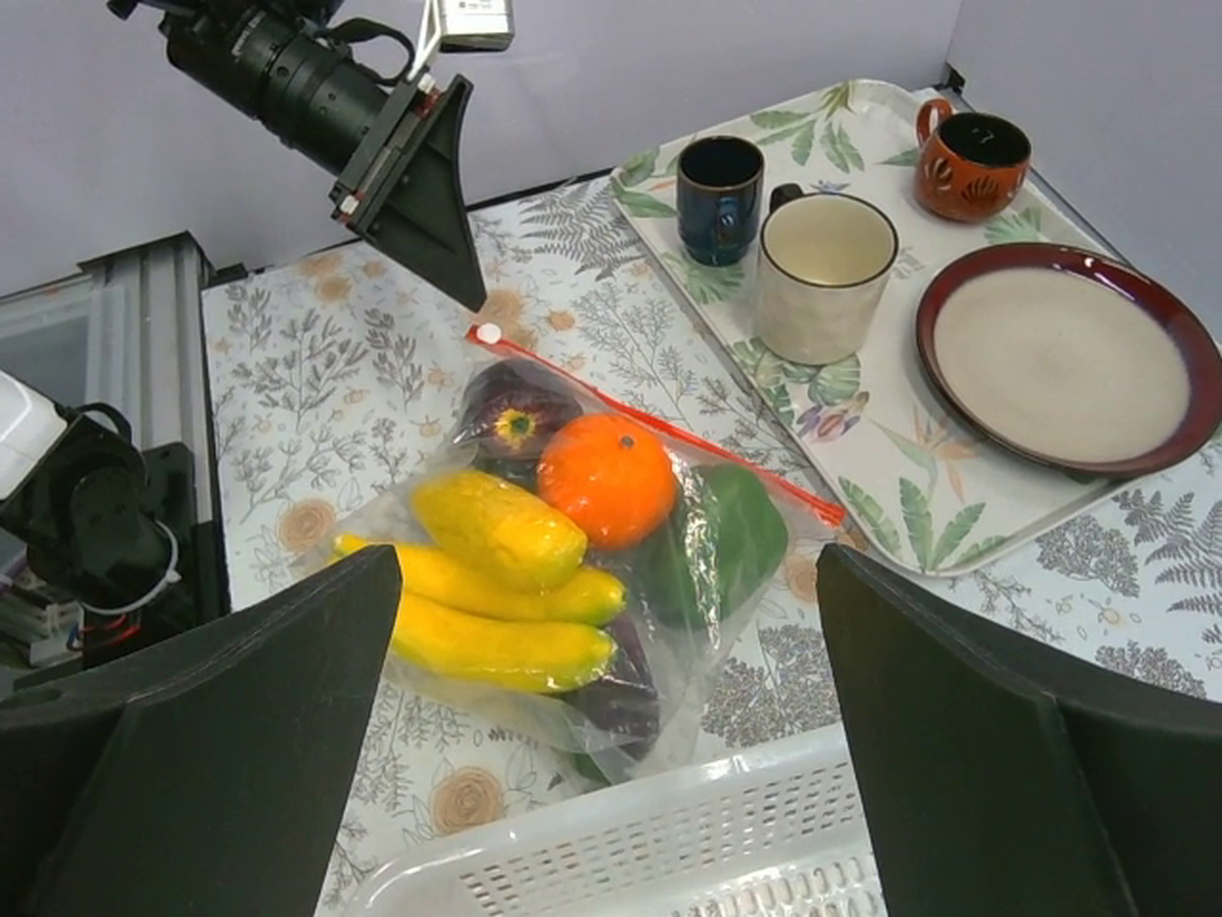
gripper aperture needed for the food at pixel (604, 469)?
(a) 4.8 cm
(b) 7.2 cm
(b)
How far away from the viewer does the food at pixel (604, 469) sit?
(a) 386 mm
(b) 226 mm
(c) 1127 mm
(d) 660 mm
(a)
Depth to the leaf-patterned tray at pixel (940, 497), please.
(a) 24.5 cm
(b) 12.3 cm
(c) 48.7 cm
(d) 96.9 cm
(c)
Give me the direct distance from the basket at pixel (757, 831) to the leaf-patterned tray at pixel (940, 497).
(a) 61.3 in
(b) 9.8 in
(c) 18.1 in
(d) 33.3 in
(b)
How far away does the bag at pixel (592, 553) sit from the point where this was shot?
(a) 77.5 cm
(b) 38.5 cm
(b)
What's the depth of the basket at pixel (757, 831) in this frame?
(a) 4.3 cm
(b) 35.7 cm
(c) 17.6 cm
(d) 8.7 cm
(b)
